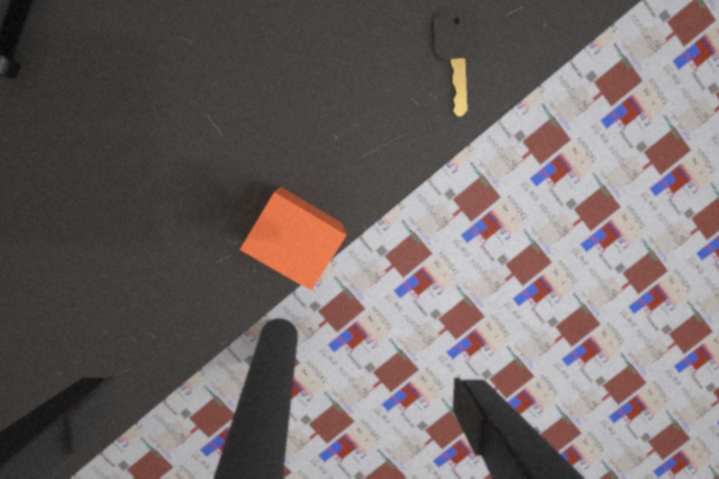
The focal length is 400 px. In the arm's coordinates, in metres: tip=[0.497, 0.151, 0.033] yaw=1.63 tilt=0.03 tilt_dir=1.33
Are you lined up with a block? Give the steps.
Block: at (294, 238)
Going straight down, the gripper lands at: (303, 260)
Error right in the picture ≈ -0.004 m
Error up in the picture ≈ 0.012 m
Picture right, in the arm's axes = (cos(yaw), sin(yaw)) = (cos(1.63), sin(1.63)) = (-0.059, 0.998)
Picture up, in the arm's axes = (-sin(yaw), cos(yaw)) = (-0.998, -0.059)
Move = error right × picture right + error up × picture up = -0.004 × (-0.059, 0.998) + 0.012 × (-0.998, -0.059) = (-0.012, -0.005) m
New position = tip + move = (0.497, 0.151) + (-0.012, -0.005) = (0.485, 0.146) m
Distance to move = √((-0.012)² + (-0.005)²) = 0.013 m
Lined up (within 0.02 m)? 0.013 < 0.02, so yes
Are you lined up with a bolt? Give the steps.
Bolt: at (14, 20)
Going straight down, the gripper lands at: (303, 260)
Error right in the picture ≈ -0.155 m
Error up in the picture ≈ 0.124 m
Picture right, in the arm's axes = (cos(yaw), sin(yaw)) = (cos(1.63), sin(1.63)) = (-0.059, 0.998)
Picture up, in the arm's axes = (-sin(yaw), cos(yaw)) = (-0.998, -0.059)
Move = error right × picture right + error up × picture up = -0.155 × (-0.059, 0.998) + 0.124 × (-0.998, -0.059) = (-0.115, -0.162) m
New position = tip + move = (0.497, 0.151) + (-0.115, -0.162) = (0.382, -0.011) m
Distance to move = √((-0.115)² + (-0.162)²) = 0.199 m
Lined up (within 0.02 m)? 0.199 ≥ 0.02, so no
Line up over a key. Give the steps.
Key: at (456, 49)
Going straight down, the gripper lands at: (303, 260)
Error right in the picture ≈ 0.088 m
Error up in the picture ≈ 0.117 m
Picture right, in the arm's axes = (cos(yaw), sin(yaw)) = (cos(1.63), sin(1.63)) = (-0.059, 0.998)
Picture up, in the arm's axes = (-sin(yaw), cos(yaw)) = (-0.998, -0.059)
Move = error right × picture right + error up × picture up = 0.088 × (-0.059, 0.998) + 0.117 × (-0.998, -0.059) = (-0.122, 0.081) m
New position = tip + move = (0.497, 0.151) + (-0.122, 0.081) = (0.375, 0.232) m
Distance to move = √((-0.122)² + 0.081²) = 0.146 m
Lined up to begin with (within 0.02 m)? 0.146 ≥ 0.02, so no
